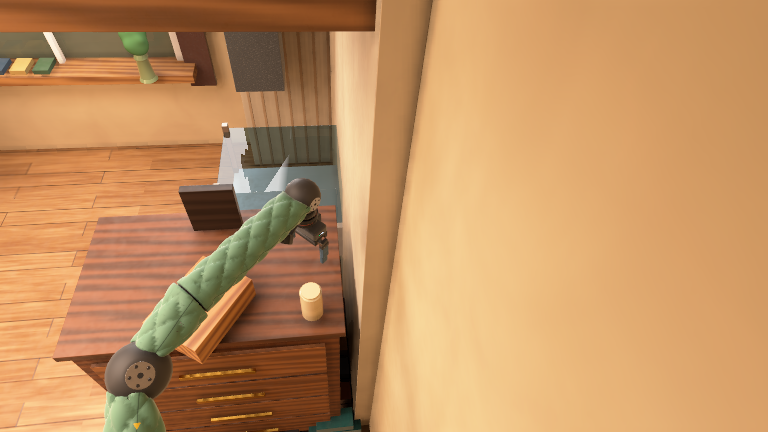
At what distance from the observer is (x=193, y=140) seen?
3.674m

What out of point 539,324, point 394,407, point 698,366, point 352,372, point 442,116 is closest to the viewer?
point 698,366

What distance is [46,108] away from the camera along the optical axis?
129.62 inches

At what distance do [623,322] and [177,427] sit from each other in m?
2.253

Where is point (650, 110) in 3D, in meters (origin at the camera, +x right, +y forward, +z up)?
(0.150, 0.262, 0.059)

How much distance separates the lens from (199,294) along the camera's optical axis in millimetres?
939

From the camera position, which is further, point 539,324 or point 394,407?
point 394,407

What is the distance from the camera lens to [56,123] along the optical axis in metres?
3.397

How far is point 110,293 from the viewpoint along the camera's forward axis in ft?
5.171

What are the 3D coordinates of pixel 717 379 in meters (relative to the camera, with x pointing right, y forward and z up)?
(0.162, 0.227, -0.080)

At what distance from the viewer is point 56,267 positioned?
291.9 centimetres

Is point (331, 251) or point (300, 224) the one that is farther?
point (331, 251)

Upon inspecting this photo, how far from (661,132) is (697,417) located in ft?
0.495

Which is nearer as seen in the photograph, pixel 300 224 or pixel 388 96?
pixel 388 96

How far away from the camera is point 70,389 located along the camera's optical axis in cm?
246.4

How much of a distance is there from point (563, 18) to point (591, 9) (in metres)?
0.037

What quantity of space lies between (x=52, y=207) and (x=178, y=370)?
232.6 centimetres

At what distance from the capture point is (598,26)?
1.001 ft

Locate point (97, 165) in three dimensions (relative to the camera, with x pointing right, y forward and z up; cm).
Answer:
(-214.8, 348.8, 37.9)

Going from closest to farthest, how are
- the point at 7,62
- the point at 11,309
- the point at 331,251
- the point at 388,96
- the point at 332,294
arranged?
the point at 388,96
the point at 332,294
the point at 331,251
the point at 11,309
the point at 7,62

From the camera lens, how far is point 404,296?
1.123m

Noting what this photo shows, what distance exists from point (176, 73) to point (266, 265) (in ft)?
6.321

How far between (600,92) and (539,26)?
0.109m
